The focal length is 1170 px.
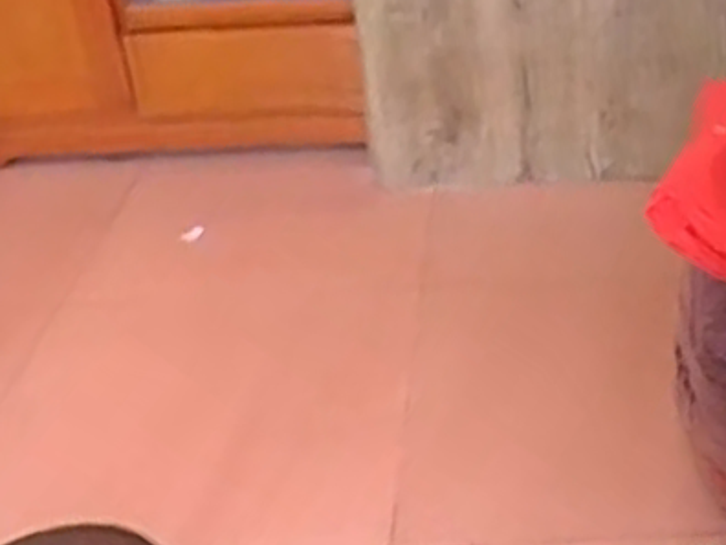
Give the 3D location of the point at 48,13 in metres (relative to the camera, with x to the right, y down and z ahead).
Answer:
(-0.498, -0.421, 2.026)

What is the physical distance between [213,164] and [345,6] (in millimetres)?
370

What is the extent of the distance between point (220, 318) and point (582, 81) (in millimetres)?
676

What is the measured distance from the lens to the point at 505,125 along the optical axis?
1.905 metres

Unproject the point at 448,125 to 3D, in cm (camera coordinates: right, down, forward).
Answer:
(14.1, -23.9, 191.1)

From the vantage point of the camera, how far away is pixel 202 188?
198.1cm

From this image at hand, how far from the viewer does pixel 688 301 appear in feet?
3.671

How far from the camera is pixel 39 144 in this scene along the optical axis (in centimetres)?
217.1

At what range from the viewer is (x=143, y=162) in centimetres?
209.0

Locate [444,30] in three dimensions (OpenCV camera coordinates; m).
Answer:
(0.131, -0.381, 1.849)

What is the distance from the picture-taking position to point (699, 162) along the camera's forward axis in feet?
3.590

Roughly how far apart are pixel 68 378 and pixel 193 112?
23.19 inches

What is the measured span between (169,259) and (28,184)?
0.412 m

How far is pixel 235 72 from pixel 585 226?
679mm

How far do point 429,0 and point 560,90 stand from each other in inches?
9.95

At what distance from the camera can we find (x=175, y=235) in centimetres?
187.6

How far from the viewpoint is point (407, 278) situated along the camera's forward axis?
170.1 cm

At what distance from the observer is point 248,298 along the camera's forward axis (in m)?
1.734
